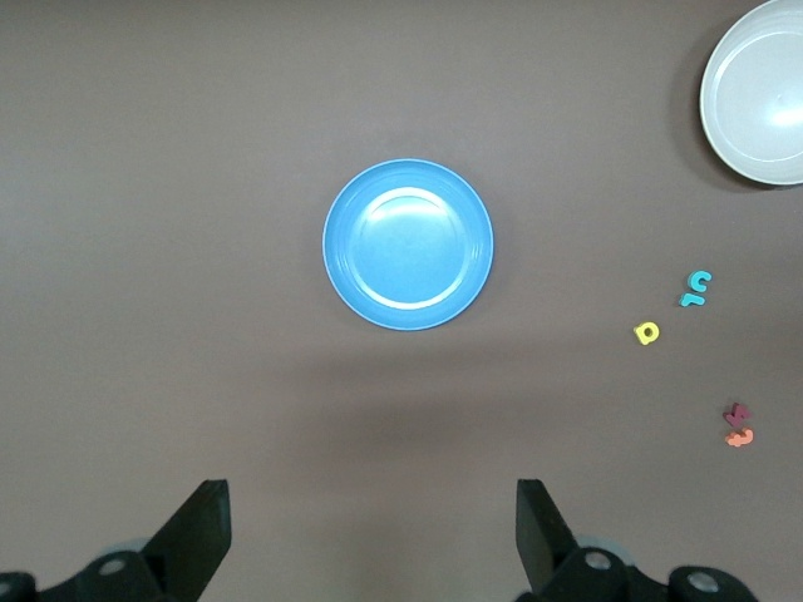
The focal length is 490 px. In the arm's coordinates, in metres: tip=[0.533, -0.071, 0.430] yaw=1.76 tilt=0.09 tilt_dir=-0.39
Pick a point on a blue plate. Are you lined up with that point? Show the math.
Blue plate: pixel (408, 235)
Going straight down, the gripper lands at: (415, 298)
Offset right in the picture ≈ -0.008 m
Offset up in the picture ≈ 0.076 m
Picture right, in the arm's axes = (cos(yaw), sin(yaw)) = (cos(1.76), sin(1.76)) = (-0.188, 0.982)
Picture up, in the arm's axes = (-sin(yaw), cos(yaw)) = (-0.982, -0.188)
Move = offset right × picture right + offset up × picture up = -0.008 × (-0.188, 0.982) + 0.076 × (-0.982, -0.188) = (-0.073, -0.022) m
New position = tip + move = (0.533, -0.071) + (-0.073, -0.022) = (0.460, -0.093) m
Length of the move = √((-0.073)² + (-0.022)²) = 0.076 m
Lined up (within 0.02 m)? 0.076 ≥ 0.02, so no
